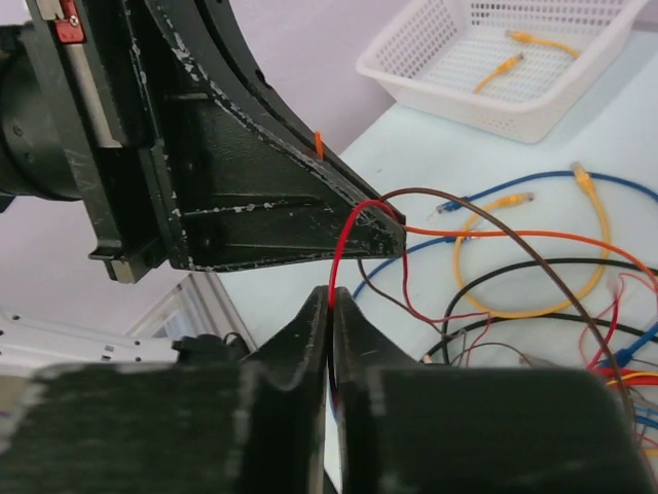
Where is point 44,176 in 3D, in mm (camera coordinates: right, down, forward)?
(-104, -26, 143)

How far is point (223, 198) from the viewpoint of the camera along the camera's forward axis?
0.148m

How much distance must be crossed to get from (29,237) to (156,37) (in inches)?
23.91

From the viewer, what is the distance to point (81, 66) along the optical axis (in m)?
0.111

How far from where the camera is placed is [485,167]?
0.560 meters

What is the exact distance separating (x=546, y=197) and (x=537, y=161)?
0.061 meters

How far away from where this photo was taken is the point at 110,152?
0.416 ft

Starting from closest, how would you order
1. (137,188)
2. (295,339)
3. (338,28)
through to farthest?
1. (295,339)
2. (137,188)
3. (338,28)

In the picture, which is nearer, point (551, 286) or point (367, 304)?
point (551, 286)

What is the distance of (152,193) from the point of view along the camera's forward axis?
138mm

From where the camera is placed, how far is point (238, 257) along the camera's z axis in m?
0.155

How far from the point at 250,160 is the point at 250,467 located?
0.121 meters

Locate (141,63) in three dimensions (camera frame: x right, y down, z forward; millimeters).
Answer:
(-57, -55, 118)

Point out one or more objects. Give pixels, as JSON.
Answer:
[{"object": "orange cable", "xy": [494, 235]}, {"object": "red cable", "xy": [336, 258]}]

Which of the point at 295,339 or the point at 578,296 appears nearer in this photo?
the point at 295,339

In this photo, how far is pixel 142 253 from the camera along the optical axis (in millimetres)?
139

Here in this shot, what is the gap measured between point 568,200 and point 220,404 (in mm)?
535

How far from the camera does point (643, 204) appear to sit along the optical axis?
43.2 centimetres
